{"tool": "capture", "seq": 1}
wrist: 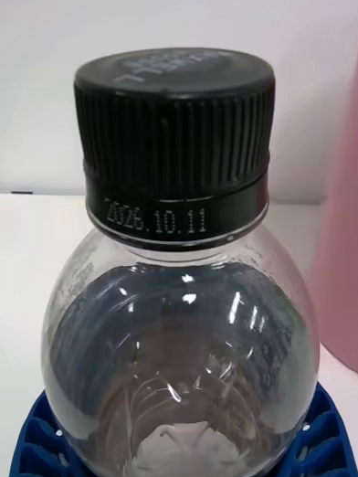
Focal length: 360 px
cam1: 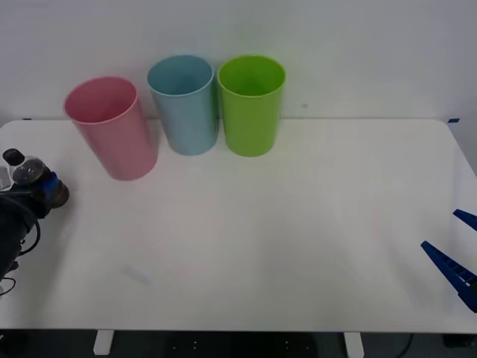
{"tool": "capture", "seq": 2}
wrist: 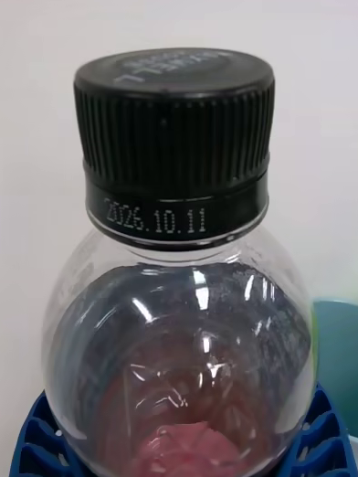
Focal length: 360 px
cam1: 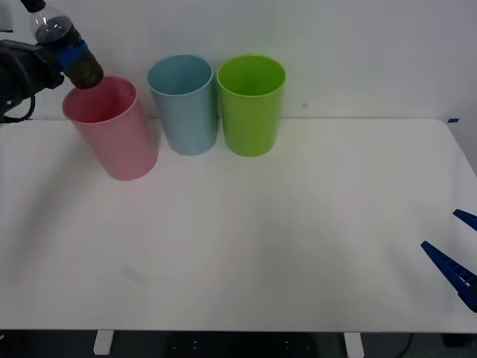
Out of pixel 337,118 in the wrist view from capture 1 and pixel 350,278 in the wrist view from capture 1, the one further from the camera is pixel 337,118 in the wrist view from capture 1.
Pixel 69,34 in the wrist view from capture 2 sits 20 centimetres from the camera.
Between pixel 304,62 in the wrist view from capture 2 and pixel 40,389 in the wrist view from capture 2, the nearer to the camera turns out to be pixel 304,62 in the wrist view from capture 2.
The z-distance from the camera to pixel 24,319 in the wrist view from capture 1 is 28 centimetres.
